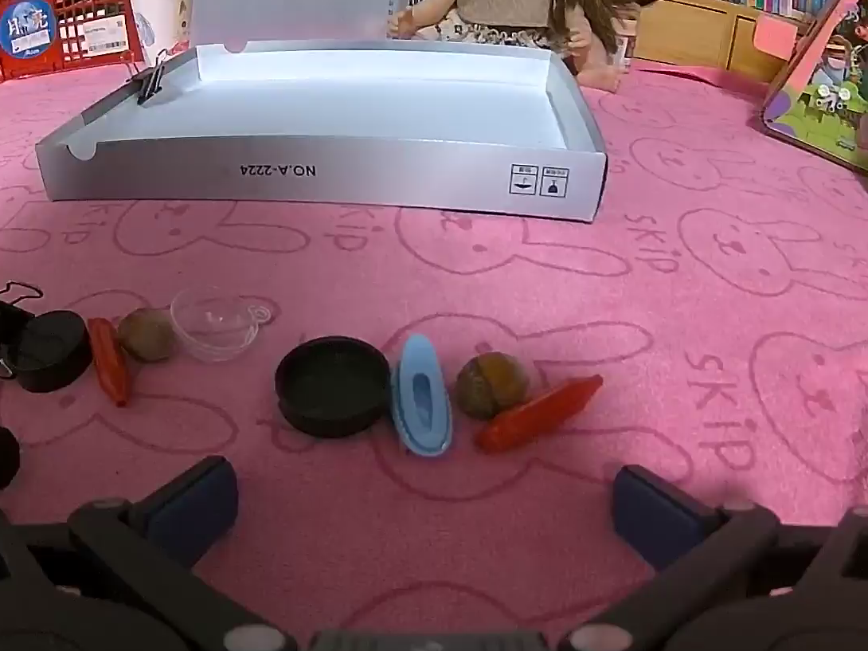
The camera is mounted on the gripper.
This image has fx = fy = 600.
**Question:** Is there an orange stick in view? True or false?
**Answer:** true

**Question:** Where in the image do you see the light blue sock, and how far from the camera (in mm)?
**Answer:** not in frame

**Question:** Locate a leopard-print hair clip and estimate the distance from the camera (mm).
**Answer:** not in view

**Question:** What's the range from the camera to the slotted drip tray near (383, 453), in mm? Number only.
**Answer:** no slotted drip tray in view

